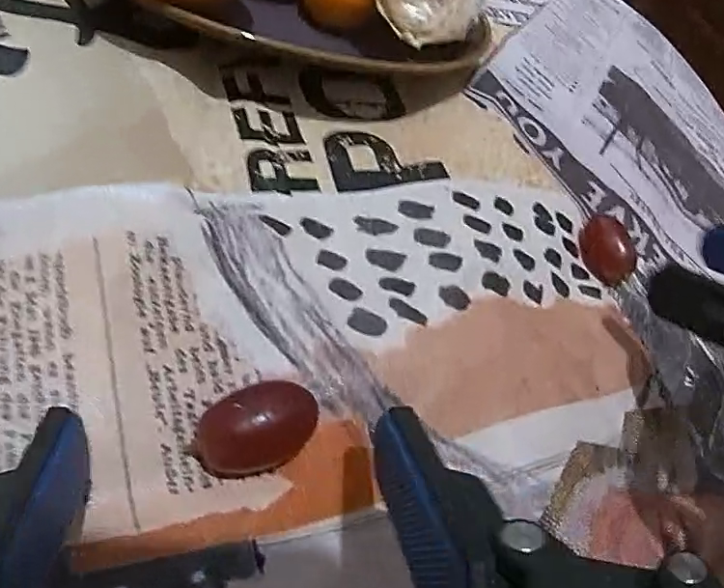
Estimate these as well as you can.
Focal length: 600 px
The point at [208, 76] appears at a camera distance of 19.0 cm.
Measured from the camera, the farther of the point at [428, 459] and the point at [234, 423] is the point at [234, 423].
The vector from the point at [359, 314] to the point at [428, 459] has a length of 6.9 cm.
In the comparison between the point at [694, 532] and the point at [102, 315], the closer to the camera is the point at [102, 315].
The 3D distance between the point at [208, 76] and the point at [102, 315] comes to 9.9 cm.
In this image, the depth of the point at [117, 217] is roughly 14.9 cm.
